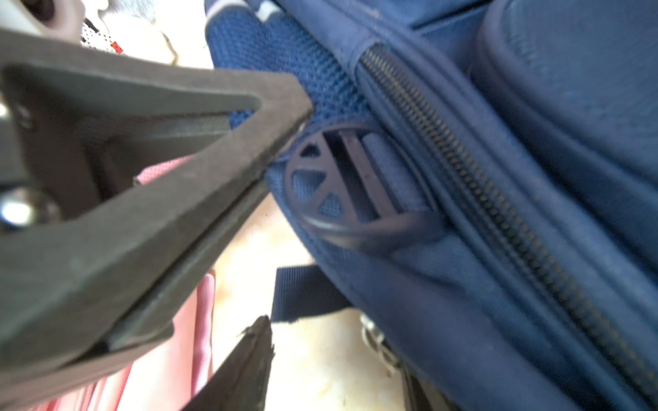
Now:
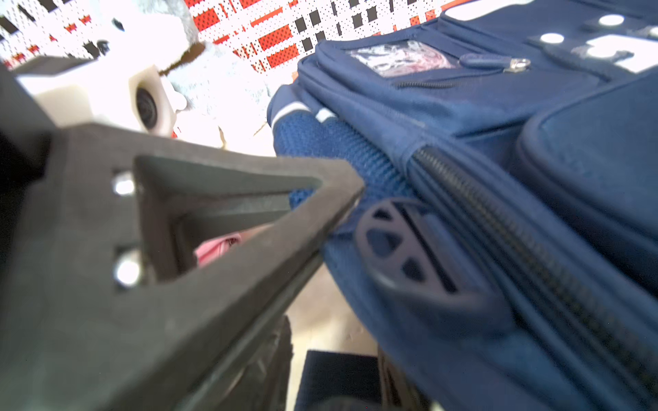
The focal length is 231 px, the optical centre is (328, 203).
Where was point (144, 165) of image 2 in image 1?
moved
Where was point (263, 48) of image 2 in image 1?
out of view
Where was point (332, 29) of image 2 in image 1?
out of view
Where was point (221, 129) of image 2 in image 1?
[167, 37]
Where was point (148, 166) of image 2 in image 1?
moved
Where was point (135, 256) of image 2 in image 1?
moved
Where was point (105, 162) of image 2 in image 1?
out of view
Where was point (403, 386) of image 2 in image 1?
on the gripper
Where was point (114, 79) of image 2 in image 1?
out of view
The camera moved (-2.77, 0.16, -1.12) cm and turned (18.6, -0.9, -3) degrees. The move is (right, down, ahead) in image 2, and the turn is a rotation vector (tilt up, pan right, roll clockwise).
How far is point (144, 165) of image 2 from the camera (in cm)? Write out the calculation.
Match in image 1: it moved, so can't triangulate
Depth by eye ≈ 6.6 cm
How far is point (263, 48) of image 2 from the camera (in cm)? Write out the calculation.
Match in image 1: out of view, so can't triangulate
Depth by eye ≈ 47.2 cm
